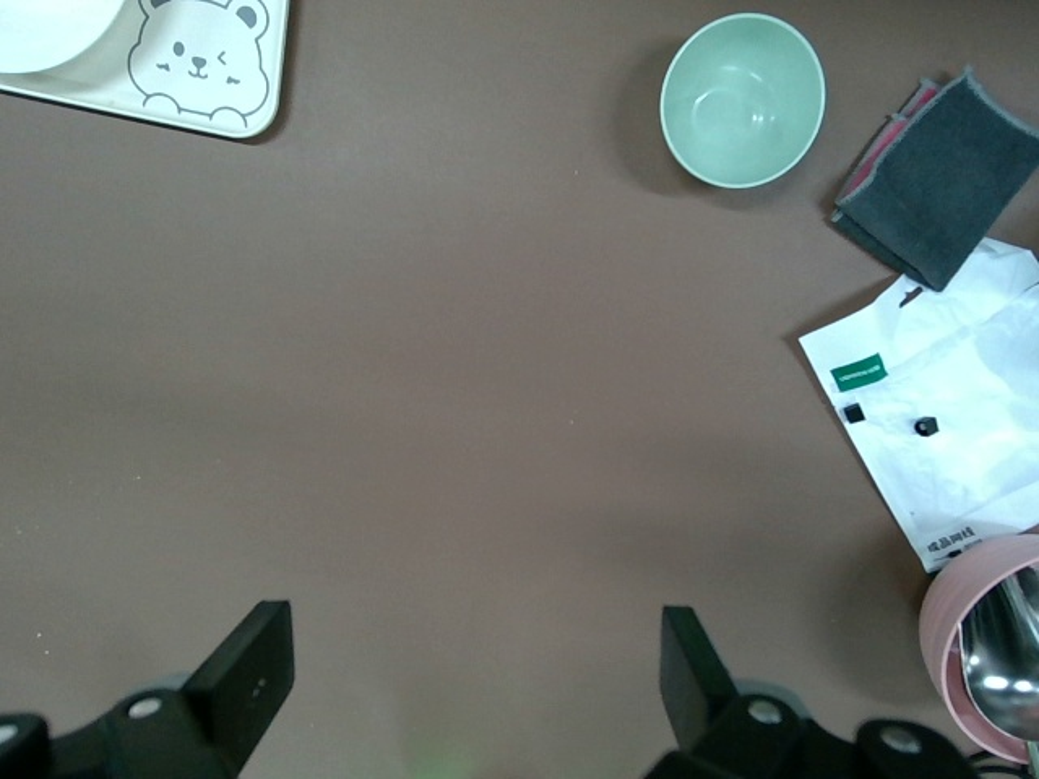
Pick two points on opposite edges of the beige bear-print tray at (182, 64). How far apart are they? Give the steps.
True span: about 19.2 cm
Opposite edges: (51, 68), (281, 68)
Apparent span = 281 - 51 = 230 px
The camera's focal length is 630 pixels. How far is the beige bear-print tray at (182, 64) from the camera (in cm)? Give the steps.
Distance from the camera = focal length * true span / apparent span = 630 * 19.2 / 230 = 52.6 cm
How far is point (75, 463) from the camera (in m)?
0.58
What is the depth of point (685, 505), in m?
0.58
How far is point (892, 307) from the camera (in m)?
0.53
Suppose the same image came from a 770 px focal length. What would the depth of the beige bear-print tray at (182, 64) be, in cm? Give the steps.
Distance from the camera = focal length * true span / apparent span = 770 * 19.2 / 230 = 64.3 cm
